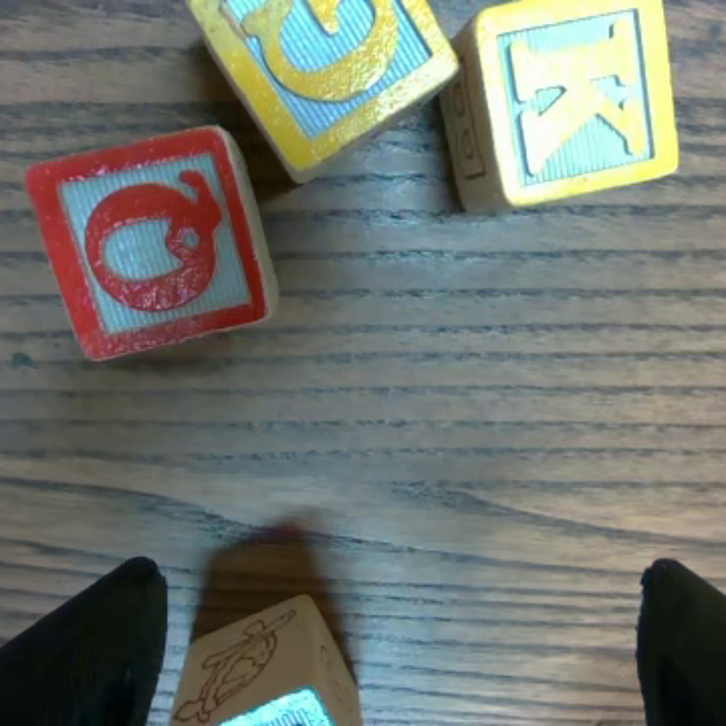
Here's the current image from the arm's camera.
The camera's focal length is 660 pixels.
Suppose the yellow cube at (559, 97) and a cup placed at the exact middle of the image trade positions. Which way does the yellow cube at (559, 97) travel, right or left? Left.
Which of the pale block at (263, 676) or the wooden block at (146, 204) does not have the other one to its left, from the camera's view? The wooden block.
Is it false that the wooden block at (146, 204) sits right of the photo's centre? Yes.
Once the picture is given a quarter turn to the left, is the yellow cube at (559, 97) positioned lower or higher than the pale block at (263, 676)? Higher.
